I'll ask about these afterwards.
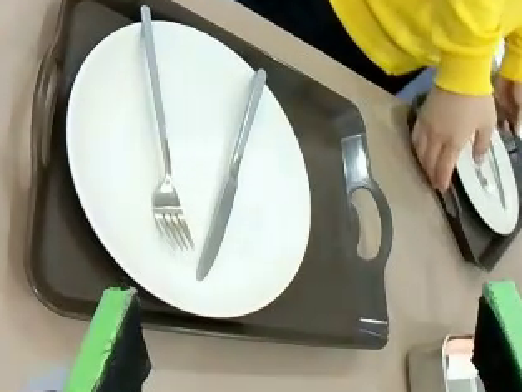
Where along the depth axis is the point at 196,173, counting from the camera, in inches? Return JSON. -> {"answer_in": 19.6}
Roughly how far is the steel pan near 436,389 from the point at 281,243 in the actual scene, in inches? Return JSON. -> {"answer_in": 9.8}
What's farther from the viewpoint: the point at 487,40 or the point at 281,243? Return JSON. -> {"answer": "point at 487,40"}
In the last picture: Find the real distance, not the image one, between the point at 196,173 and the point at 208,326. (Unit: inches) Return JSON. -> {"answer_in": 5.0}
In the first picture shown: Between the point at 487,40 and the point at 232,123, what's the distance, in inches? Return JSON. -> {"answer_in": 13.6}
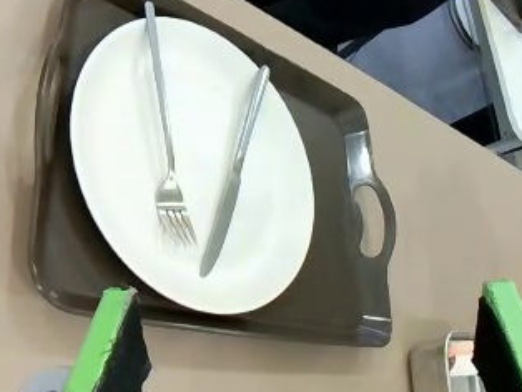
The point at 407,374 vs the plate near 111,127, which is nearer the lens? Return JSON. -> {"answer": "plate near 111,127"}
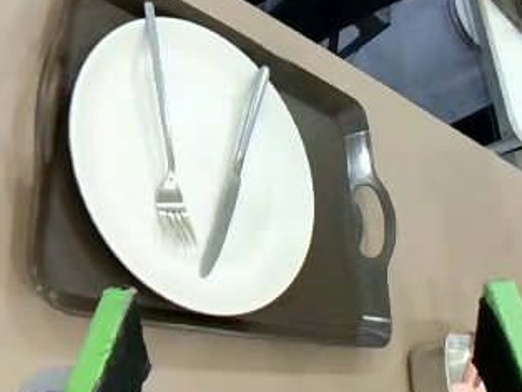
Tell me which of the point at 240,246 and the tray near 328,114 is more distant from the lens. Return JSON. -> {"answer": "tray near 328,114"}
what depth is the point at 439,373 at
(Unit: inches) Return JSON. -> {"answer_in": 24.2}
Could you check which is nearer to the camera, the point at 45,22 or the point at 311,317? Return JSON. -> {"answer": "point at 45,22"}
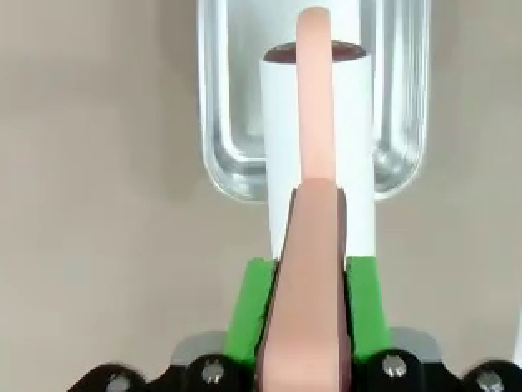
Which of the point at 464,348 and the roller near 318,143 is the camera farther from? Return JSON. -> {"answer": "point at 464,348"}
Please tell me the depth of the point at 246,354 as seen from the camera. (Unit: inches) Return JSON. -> {"answer_in": 4.6}
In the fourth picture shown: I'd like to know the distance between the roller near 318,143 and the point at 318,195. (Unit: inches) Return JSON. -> {"answer_in": 0.8}
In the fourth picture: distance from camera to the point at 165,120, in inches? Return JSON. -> {"answer_in": 14.8}
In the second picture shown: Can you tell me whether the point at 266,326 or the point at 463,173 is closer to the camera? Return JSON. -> {"answer": "point at 266,326"}
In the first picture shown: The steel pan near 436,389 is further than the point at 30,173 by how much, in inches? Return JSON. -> {"answer_in": 8.7}
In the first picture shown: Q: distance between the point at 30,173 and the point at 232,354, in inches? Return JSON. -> {"answer_in": 8.5}
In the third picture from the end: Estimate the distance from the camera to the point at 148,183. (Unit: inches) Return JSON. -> {"answer_in": 17.9}
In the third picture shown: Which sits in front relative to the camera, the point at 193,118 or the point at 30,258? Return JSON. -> {"answer": "point at 30,258"}
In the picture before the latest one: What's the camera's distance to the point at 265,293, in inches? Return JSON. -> {"answer_in": 19.6}
